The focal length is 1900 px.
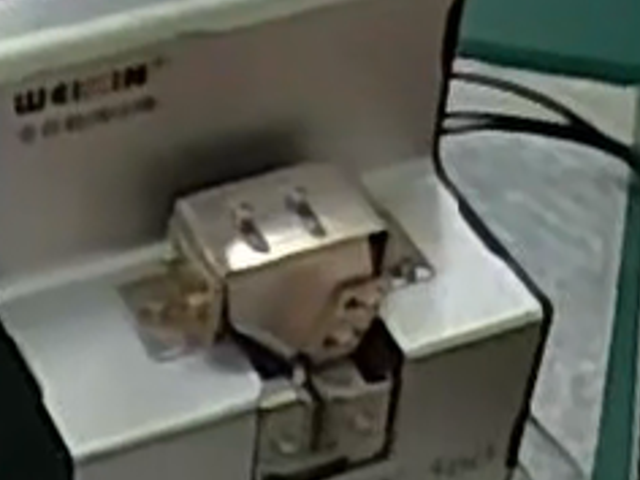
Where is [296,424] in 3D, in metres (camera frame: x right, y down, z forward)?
(-0.005, 0.042, 0.439)

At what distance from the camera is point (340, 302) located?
0.449 meters

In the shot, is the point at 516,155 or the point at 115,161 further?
the point at 516,155

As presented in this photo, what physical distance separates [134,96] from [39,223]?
3.8cm

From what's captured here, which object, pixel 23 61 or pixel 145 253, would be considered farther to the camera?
pixel 145 253

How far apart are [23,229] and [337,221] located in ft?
0.238

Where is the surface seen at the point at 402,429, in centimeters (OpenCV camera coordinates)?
(2.0, 4.6, 46.3)

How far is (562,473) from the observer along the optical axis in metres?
0.522

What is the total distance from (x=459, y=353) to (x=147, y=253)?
0.077m

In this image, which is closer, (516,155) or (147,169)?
(147,169)

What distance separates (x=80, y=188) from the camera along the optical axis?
43.8cm

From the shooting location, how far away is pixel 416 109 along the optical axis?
47.6 cm

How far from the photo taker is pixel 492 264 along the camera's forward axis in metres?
0.465

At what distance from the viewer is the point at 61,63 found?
41.6cm

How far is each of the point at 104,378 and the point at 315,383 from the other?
1.97 inches

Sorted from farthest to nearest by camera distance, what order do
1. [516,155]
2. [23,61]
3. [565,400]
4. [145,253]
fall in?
[516,155]
[565,400]
[145,253]
[23,61]

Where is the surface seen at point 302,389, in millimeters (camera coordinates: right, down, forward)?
(-4, 34, 440)

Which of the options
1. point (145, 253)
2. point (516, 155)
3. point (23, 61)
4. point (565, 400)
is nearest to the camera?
point (23, 61)

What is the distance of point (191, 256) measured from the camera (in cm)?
43.8

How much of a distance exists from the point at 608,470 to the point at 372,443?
93mm

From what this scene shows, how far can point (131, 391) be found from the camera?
1.395ft

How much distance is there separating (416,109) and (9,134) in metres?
0.110

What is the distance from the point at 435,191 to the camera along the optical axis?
0.490 meters
